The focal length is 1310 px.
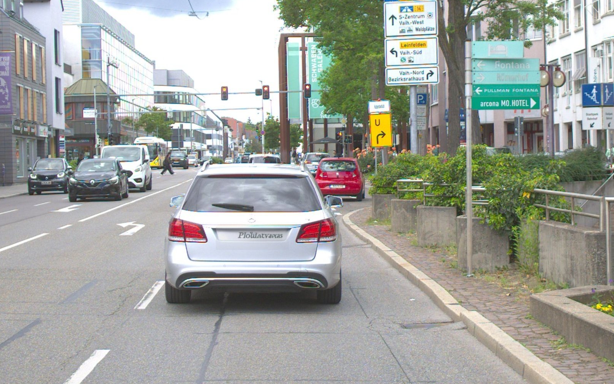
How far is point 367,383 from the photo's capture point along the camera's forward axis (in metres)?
9.00

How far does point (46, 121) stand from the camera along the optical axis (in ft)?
252

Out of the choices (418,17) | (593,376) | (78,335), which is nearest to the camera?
(593,376)

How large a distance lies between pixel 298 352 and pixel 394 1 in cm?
3354

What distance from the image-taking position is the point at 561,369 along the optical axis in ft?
29.7

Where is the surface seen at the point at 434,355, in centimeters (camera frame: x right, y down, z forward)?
(100, 128, 1035)

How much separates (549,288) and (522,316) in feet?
6.68

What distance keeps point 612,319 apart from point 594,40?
6462 cm

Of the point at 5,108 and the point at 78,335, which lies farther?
the point at 5,108

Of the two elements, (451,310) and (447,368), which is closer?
(447,368)

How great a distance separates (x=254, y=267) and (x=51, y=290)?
3.68 meters

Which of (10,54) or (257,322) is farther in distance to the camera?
(10,54)

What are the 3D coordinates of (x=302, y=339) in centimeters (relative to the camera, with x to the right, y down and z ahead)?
(-4, 125, 1123)

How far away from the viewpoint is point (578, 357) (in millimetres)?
9480

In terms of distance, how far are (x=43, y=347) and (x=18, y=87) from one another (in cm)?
5732

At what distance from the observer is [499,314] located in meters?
12.6

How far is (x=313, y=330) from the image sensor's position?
11.9 m

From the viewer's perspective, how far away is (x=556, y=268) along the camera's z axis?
1441 centimetres

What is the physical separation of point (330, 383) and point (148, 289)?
665cm

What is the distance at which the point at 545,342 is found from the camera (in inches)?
406

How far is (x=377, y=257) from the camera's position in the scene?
66.4 ft

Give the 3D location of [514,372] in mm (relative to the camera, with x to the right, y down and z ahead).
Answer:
(1481, 1276, 9391)

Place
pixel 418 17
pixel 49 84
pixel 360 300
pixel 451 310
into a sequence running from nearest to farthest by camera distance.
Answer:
pixel 451 310 < pixel 360 300 < pixel 418 17 < pixel 49 84
